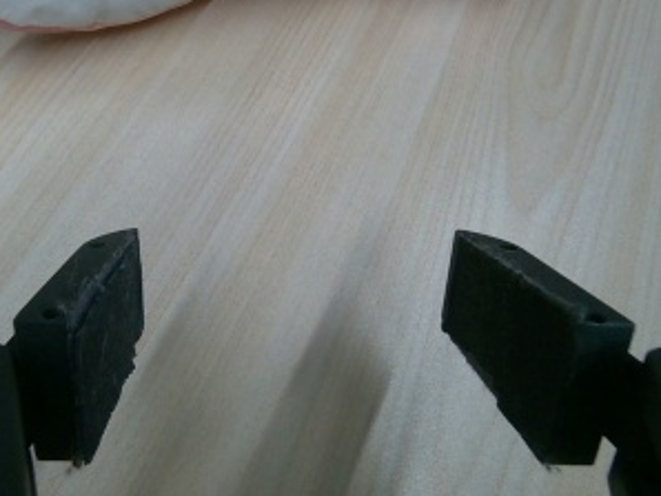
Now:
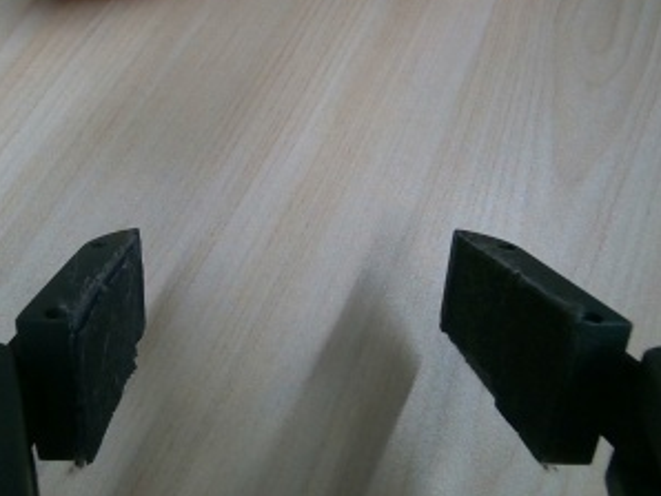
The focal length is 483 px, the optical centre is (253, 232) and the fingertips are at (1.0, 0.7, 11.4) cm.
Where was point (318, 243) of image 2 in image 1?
[285, 272]
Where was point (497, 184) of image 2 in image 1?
[455, 213]
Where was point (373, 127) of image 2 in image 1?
[338, 160]
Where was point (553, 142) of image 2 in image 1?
[508, 173]
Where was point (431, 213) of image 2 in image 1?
[393, 241]
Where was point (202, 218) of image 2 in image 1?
[176, 249]
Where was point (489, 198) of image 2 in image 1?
[447, 226]
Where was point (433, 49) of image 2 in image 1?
[395, 87]
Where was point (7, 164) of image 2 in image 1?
out of view
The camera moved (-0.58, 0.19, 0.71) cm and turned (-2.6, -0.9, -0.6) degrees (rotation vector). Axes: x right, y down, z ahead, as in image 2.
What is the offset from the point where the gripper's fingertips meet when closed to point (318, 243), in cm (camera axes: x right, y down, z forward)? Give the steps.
In image 1: (285, 272)
Lens distortion: small
Corrected for the turn = (285, 272) rotated by (2.6, 0.9, 0.6) degrees = (292, 250)
Disparity in x = 292 - 318 = -26 px
Pixels from centre = 292 - 253 = 39 px
Depth = (focal length * move right - pixels from centre * move ahead) / disparity = (483 * (-0.58) - 39 * 0.71) / (-26) = (-280.14 - 27.69) / (-26) = -307.83 / (-26) = 11.8 cm
Right of the camera = (x - centre x) * depth / focal length = (318 - 253) * 11.8 / 483 = 1.6 cm
Down from the camera = (y - centre y) * depth / focal length = (243 - 232) * 11.8 / 483 = 0.3 cm
Offset = (right, down, depth) - fingertips = (1.6, 0.3, 11.8) - (1.0, 0.7, 11.4) = (0.6, -0.4, 0.4) cm
If I closed now, would that point be between the fingertips? maybe
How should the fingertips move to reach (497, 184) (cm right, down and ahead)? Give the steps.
In image 1: (455, 213)
Lens distortion: small
Corrected for the turn = (455, 213) rotated by (2.6, 0.9, 0.6) degrees = (465, 193)
Disparity in x = 465 - 497 = -32 px
Pixels from centre = 465 - 253 = 212 px
Depth = (focal length * move right - pixels from centre * move ahead) / disparity = (483 * (-0.58) - 212 * 0.71) / (-32) = (-280.14 - 150.52) / (-32) = -430.66 / (-32) = 13.5 cm
Right of the camera = (x - centre x) * depth / focal length = (497 - 253) * 13.5 / 483 = 6.8 cm
Down from the camera = (y - centre y) * depth / focal length = (184 - 232) * 13.5 / 483 = -1.3 cm
Offset = (right, down, depth) - fingertips = (6.8, -1.3, 13.5) - (1.0, 0.7, 11.4) = (5.8, -2.0, 2.1) cm
If I closed now, would that point be between the fingertips? no
